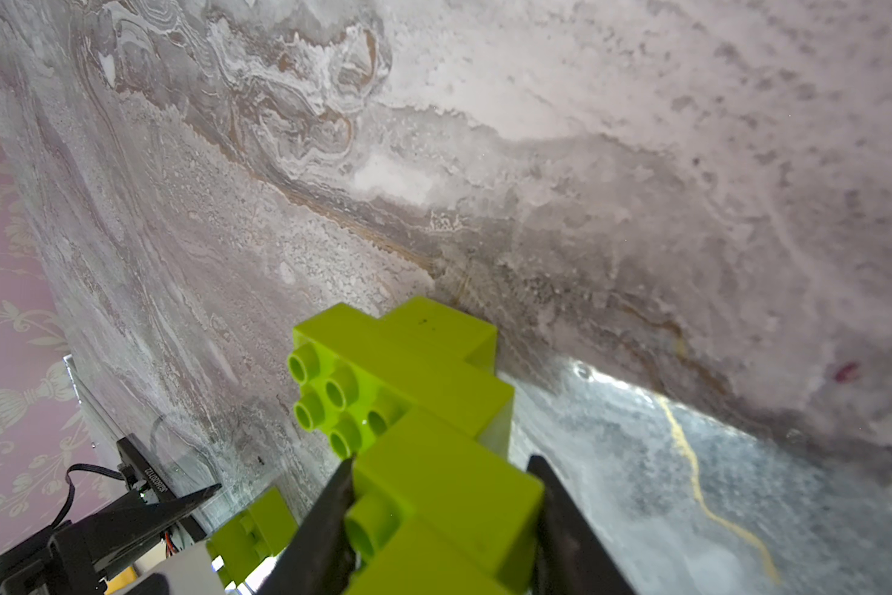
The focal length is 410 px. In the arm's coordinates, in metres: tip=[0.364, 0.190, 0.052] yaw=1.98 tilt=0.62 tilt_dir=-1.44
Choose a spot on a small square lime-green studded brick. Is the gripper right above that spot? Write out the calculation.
Small square lime-green studded brick: pixel (366, 368)
Spot straight below the gripper: (517, 386)
Offset right in the picture ≈ -0.024 m
Offset up in the picture ≈ 0.018 m
Picture right, in the arm's axes = (cos(yaw), sin(yaw)) = (cos(1.98), sin(1.98)) = (-0.398, 0.917)
Picture up, in the arm's axes = (-sin(yaw), cos(yaw)) = (-0.917, -0.398)
Move = offset right × picture right + offset up × picture up = -0.024 × (-0.398, 0.917) + 0.018 × (-0.917, -0.398) = (-0.007, -0.029) m
Target = tip + move = (0.364, 0.190) + (-0.007, -0.029) = (0.357, 0.161) m
Distance to move = √((-0.007)² + (-0.029)²) = 0.030 m
Lined up (within 0.02 m)? 0.030 ≥ 0.02, so no
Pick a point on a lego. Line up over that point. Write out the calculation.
Lego: pixel (253, 537)
Spot straight below the gripper: (517, 386)
Offset right in the picture ≈ -0.161 m
Offset up in the picture ≈ -0.159 m
Picture right, in the arm's axes = (cos(yaw), sin(yaw)) = (cos(1.98), sin(1.98)) = (-0.398, 0.917)
Picture up, in the arm's axes = (-sin(yaw), cos(yaw)) = (-0.917, -0.398)
Move = offset right × picture right + offset up × picture up = -0.161 × (-0.398, 0.917) + (-0.159) × (-0.917, -0.398) = (0.210, -0.084) m
Target = tip + move = (0.364, 0.190) + (0.210, -0.084) = (0.574, 0.106) m
Distance to move = √(0.210² + (-0.084)²) = 0.226 m
Lined up already (within 0.02 m)? 0.226 ≥ 0.02, so no
